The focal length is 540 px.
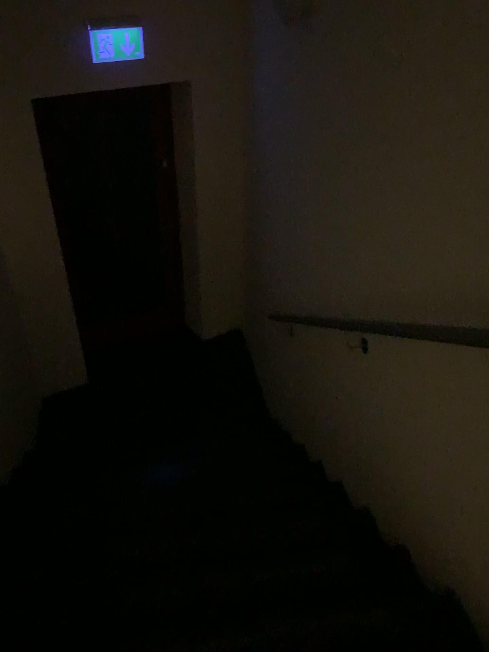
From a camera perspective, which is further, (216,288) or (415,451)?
(216,288)

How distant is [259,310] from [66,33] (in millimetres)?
2095

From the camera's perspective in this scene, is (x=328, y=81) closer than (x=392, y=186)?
No

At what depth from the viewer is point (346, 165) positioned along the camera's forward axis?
78.7 inches

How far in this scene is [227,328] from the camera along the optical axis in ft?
15.9

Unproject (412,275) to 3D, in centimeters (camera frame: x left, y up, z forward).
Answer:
(-49, 13, 158)

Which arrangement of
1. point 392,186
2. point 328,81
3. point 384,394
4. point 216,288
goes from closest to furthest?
point 392,186
point 384,394
point 328,81
point 216,288

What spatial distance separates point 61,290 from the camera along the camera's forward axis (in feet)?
12.3

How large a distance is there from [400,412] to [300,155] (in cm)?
134

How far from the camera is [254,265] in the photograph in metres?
3.94

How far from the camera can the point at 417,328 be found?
1.59 meters

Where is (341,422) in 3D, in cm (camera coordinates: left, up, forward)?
(-43, -45, 237)

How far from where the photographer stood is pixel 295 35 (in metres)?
2.41

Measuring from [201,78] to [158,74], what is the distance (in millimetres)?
330

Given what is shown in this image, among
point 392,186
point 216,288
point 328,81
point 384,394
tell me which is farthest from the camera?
point 216,288

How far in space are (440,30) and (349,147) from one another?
666mm

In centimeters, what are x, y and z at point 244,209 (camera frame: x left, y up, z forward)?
(-1, 80, 396)

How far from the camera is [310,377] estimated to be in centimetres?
276

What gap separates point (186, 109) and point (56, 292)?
154 cm

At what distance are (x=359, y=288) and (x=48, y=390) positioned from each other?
267cm

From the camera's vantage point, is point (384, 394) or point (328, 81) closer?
point (384, 394)

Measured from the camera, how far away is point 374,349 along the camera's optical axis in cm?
196

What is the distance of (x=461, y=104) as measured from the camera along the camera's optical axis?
1.24 meters
